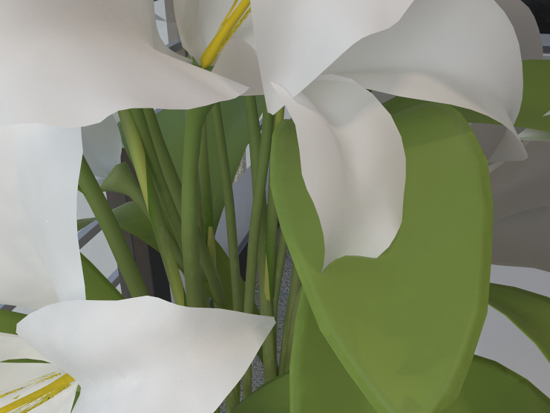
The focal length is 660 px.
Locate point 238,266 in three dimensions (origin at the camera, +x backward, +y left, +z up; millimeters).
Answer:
(-400, 22, -36)

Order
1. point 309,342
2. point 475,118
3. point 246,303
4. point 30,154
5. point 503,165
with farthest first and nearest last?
1. point 246,303
2. point 503,165
3. point 475,118
4. point 309,342
5. point 30,154

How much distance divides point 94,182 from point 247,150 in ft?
6.95

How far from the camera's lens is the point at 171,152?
0.46 metres

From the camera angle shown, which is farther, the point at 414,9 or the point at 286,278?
the point at 286,278

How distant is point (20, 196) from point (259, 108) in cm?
27

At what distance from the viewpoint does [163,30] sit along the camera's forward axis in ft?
6.85

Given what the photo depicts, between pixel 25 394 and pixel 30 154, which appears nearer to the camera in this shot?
pixel 30 154

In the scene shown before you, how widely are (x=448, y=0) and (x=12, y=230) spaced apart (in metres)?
0.16

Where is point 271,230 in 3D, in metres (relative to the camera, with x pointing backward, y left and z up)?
(-0.37, 0.00, -0.01)

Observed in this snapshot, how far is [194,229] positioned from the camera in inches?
10.9

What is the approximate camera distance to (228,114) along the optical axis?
47 centimetres

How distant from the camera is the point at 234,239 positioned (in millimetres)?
392

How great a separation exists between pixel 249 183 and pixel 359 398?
3.35m

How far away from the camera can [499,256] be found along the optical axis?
1.07ft

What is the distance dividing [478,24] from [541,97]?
2.9 inches

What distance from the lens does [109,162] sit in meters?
0.40

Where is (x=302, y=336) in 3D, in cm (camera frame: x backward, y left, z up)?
(-21, -1, -4)

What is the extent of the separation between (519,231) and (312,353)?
154mm

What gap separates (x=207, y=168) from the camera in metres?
0.38

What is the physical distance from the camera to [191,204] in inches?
10.5

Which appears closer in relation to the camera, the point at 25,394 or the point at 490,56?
the point at 490,56

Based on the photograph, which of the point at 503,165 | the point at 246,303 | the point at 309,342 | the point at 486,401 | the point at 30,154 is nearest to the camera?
the point at 30,154
